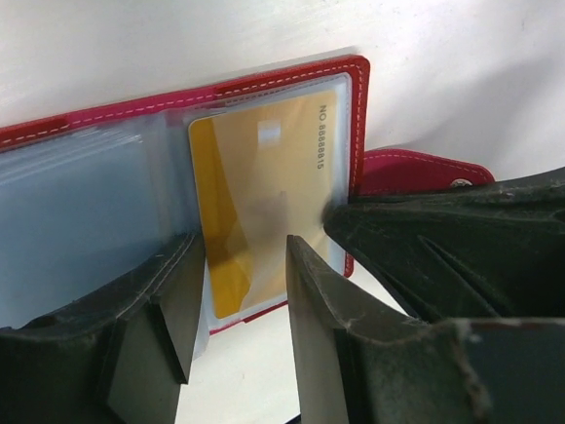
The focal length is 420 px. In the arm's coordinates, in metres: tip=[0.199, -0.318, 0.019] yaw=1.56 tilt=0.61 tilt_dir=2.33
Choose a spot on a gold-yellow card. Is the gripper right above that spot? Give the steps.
Gold-yellow card: at (265, 145)
Going straight down, the gripper lands at: (233, 231)
Offset right in the picture ≈ 0.013 m
Offset up in the picture ≈ 0.031 m
Picture right, in the arm's axes = (cos(yaw), sin(yaw)) = (cos(1.56), sin(1.56)) = (0.011, 1.000)
Picture up, in the arm's axes = (-sin(yaw), cos(yaw)) = (-1.000, 0.011)
Move = offset right · picture right + offset up · picture up = 0.013 · (0.011, 1.000) + 0.031 · (-1.000, 0.011) = (-0.031, 0.013) m
New position = tip + move = (0.199, -0.318) + (-0.031, 0.013) = (0.168, -0.305) m
Distance to move = √((-0.031)² + 0.013²) = 0.034 m
Lined up (within 0.02 m)? 0.034 ≥ 0.02, so no
